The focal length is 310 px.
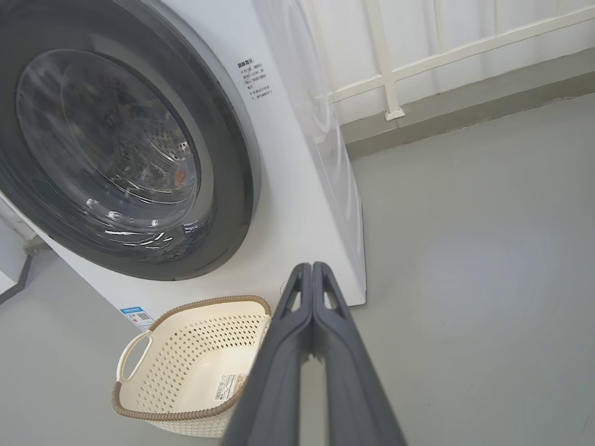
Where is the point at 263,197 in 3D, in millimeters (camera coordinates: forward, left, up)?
(458, 51, 38)

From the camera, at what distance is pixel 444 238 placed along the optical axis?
65.5 cm

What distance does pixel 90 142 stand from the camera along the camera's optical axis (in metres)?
0.521

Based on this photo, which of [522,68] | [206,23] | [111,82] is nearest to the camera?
[206,23]

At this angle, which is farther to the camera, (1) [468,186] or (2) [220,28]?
(1) [468,186]

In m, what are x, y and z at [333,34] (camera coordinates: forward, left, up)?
(0.972, -0.116, 0.610)

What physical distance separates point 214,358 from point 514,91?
3.806ft

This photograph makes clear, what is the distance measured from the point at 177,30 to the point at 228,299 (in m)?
0.439

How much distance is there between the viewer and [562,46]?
0.953 metres

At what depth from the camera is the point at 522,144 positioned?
2.697 ft

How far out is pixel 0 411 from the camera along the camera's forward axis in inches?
30.91

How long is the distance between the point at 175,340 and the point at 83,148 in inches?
15.92

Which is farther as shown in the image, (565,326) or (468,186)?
(468,186)

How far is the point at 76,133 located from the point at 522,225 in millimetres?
848

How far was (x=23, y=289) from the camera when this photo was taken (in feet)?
4.674

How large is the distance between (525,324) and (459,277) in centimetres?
13.3

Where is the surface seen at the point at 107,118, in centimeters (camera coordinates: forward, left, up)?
(49.1, 30.9, 17.0)

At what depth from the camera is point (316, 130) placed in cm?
46.0

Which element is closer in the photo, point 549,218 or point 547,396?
point 547,396

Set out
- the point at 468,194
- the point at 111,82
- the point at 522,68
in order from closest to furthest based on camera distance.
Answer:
the point at 111,82 < the point at 468,194 < the point at 522,68

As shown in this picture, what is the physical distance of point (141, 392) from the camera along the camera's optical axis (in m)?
0.541

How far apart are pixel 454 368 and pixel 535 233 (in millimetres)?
327

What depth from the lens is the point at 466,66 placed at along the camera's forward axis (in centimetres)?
103.0
